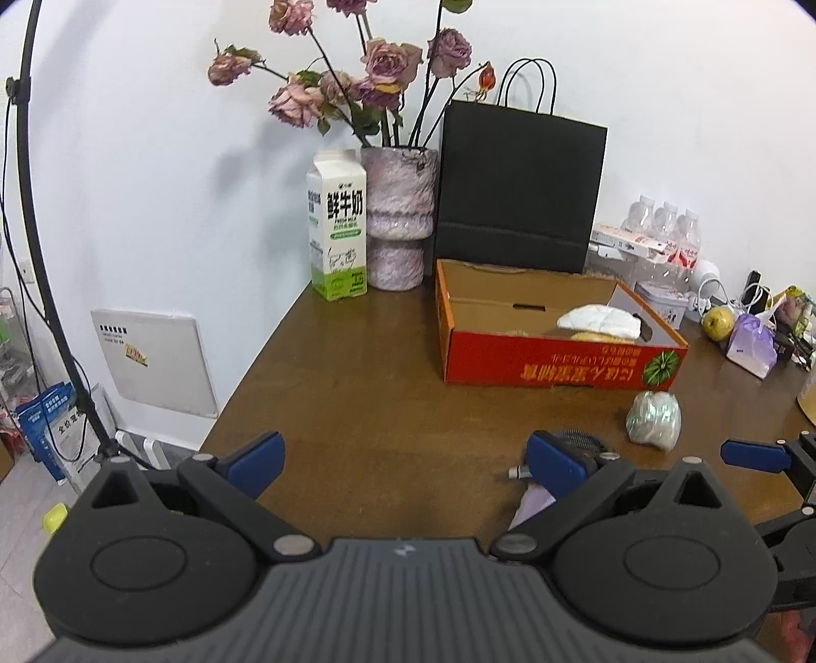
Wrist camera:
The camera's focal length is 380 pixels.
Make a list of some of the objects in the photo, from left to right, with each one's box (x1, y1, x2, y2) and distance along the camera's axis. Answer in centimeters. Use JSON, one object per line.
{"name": "pink dried rose", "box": [208, 47, 262, 86], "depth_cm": 38.9}
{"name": "pink dried rose", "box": [268, 74, 324, 128], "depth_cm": 39.2}
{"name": "milk carton", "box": [307, 150, 367, 301], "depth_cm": 50.9}
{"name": "pink dried rose", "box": [320, 71, 358, 106], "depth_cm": 49.7}
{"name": "pink dried rose", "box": [352, 77, 401, 110], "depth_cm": 41.6}
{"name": "pink dried rose", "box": [361, 39, 423, 90], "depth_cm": 37.4}
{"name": "marbled flower vase", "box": [361, 147, 438, 291], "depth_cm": 53.8}
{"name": "pink dried rose", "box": [428, 28, 472, 79], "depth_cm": 38.1}
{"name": "black paper bag", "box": [435, 101, 607, 273], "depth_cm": 53.9}
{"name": "red cardboard box", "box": [436, 260, 687, 390], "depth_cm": 55.6}
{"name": "crumpled plastic bag", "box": [557, 304, 641, 340], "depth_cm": 46.0}
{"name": "clear plastic bottle", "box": [621, 195, 655, 236], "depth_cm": 61.4}
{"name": "crumpled plastic bag", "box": [626, 391, 681, 451], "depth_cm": 32.2}
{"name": "clear plastic bottle", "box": [672, 209, 701, 292], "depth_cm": 60.4}
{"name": "yellow pear", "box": [701, 305, 735, 342], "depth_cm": 54.4}

